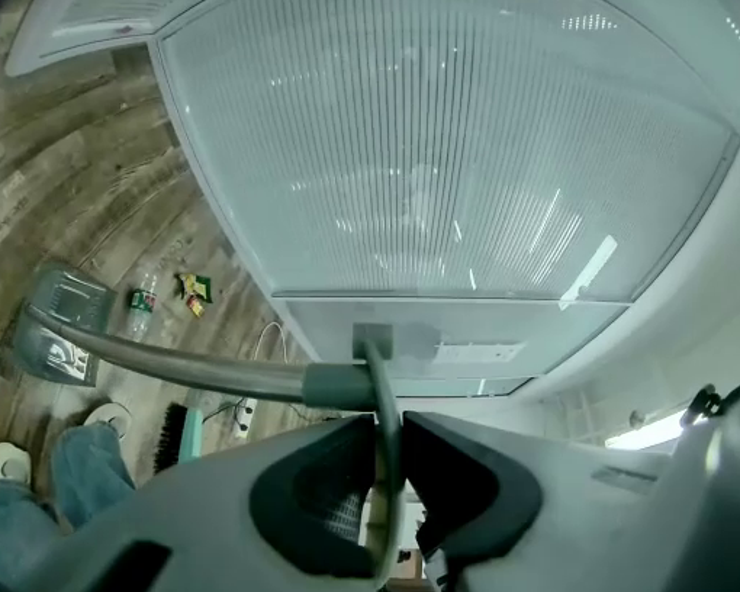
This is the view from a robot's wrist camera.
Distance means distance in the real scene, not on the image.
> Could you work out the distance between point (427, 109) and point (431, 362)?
171.3 cm
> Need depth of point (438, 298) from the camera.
112.5 cm
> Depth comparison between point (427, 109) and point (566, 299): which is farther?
Point (566, 299)
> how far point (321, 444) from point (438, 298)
112.3 cm
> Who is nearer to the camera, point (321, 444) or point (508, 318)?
Point (321, 444)
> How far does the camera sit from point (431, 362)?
177.4 cm
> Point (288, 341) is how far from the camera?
143.2 cm
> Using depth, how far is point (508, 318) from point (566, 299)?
38.4 cm
